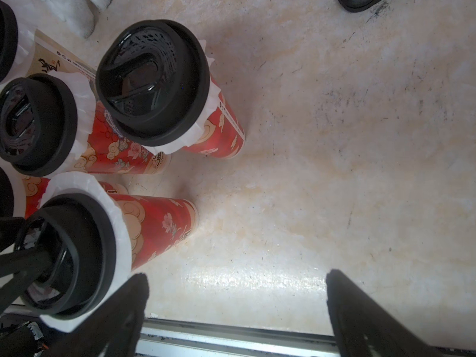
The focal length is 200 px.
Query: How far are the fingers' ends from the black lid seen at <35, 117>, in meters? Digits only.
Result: 0.205
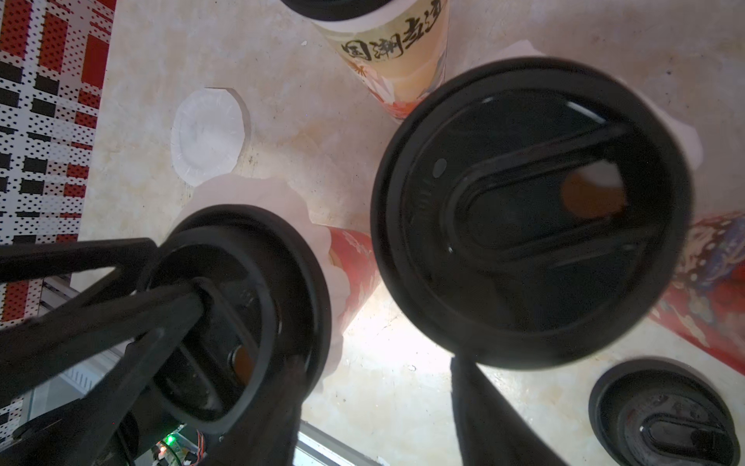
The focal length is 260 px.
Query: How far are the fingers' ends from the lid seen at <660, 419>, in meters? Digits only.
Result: 0.258
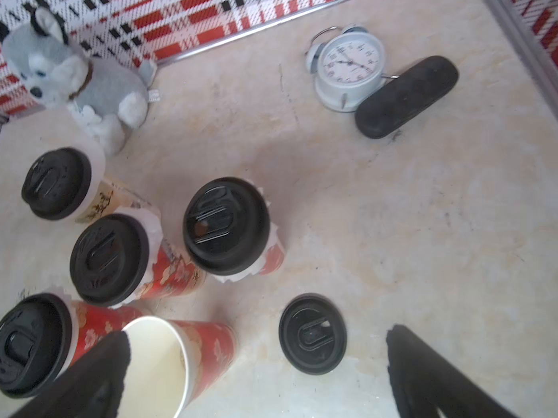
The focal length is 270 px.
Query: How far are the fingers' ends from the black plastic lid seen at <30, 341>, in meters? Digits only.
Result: 0.291
